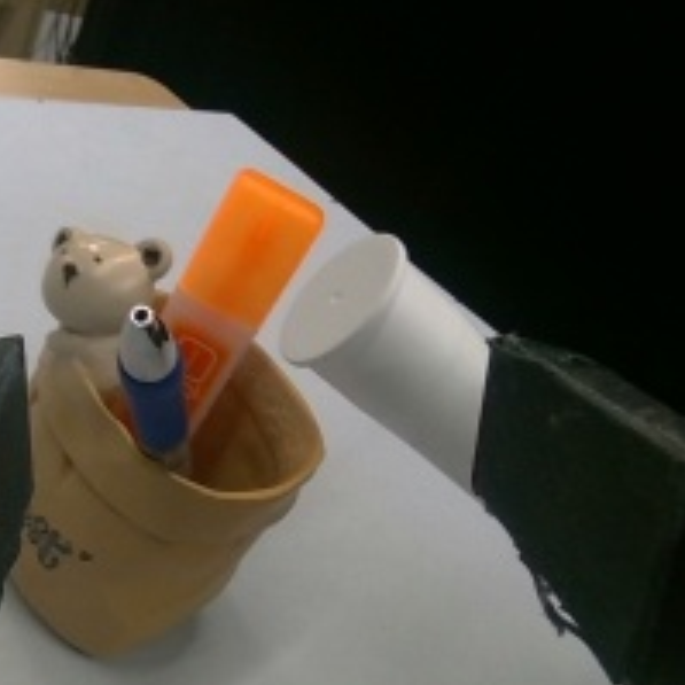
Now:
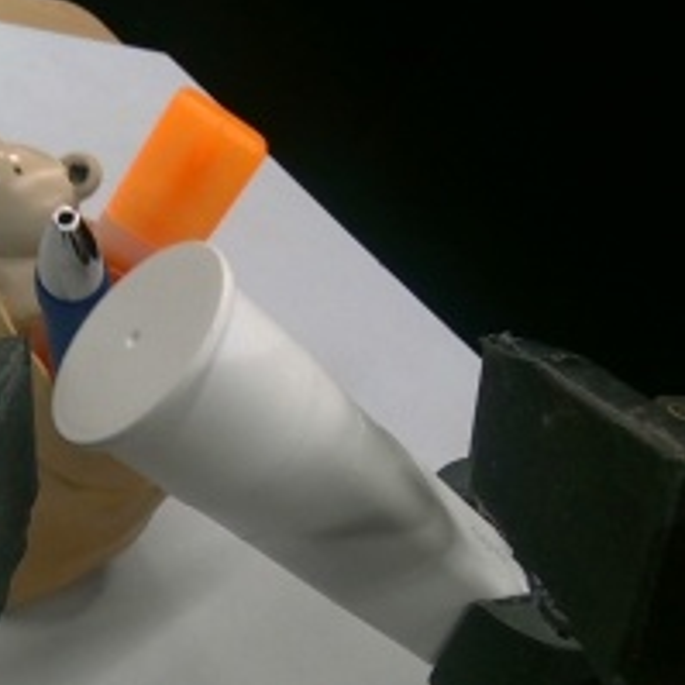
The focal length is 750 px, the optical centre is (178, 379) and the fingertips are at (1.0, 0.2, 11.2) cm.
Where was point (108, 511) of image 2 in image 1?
[194, 563]
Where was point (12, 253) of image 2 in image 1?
[96, 332]
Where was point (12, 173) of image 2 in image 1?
[92, 262]
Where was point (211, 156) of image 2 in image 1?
[273, 230]
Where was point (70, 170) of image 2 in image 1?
[144, 255]
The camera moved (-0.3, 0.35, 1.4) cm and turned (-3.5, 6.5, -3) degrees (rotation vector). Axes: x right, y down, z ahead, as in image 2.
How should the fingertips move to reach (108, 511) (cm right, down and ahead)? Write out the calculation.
Match in image 1: (194, 563)
Lens distortion: small
Corrected for the turn = (194, 563) rotated by (3.5, -6.5, 3) degrees = (101, 514)
Parallax in x = 101 - 108 = -7 px, too small to triangulate
Estimated depth ≈ 17.7 cm
Right of the camera = (x - centre x) * depth / focal length = (108 - 178) * 17.7 / 750 = -1.7 cm
Down from the camera = (y - centre y) * depth / focal length = (511 - 379) * 17.7 / 750 = 3.1 cm
Offset = (right, down, depth) - fingertips = (-1.7, 3.1, 17.7) - (1.0, 0.2, 11.2) = (-2.7, 2.9, 6.5) cm
If I closed now, would that point be between the fingertips? no
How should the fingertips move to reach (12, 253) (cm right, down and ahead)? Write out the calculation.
Match in image 1: (96, 332)
Lens distortion: small
Corrected for the turn = (96, 332) rotated by (3.5, -6.5, 3) degrees = (12, 278)
Parallax in y = 278 - 253 = 25 px
Pixels from centre = 278 - 379 = -101 px
Depth = (focal length * move down - pixels from centre * move ahead) / parallax = (750 * 0.35 - (-101) * 1.4) / 25 = (262.5 - (-141.4)) / 25 = 403.9 / 25 = 16.2 cm
Right of the camera = (x - centre x) * depth / focal length = (12 - 178) * 16.2 / 750 = -3.6 cm
Down from the camera = (y - centre y) * depth / focal length = (253 - 379) * 16.2 / 750 = -2.7 cm
Offset = (right, down, depth) - fingertips = (-3.6, -2.7, 16.2) - (1.0, 0.2, 11.2) = (-4.6, -2.9, 5.0) cm
If I closed now, would that point be between the fingertips? no
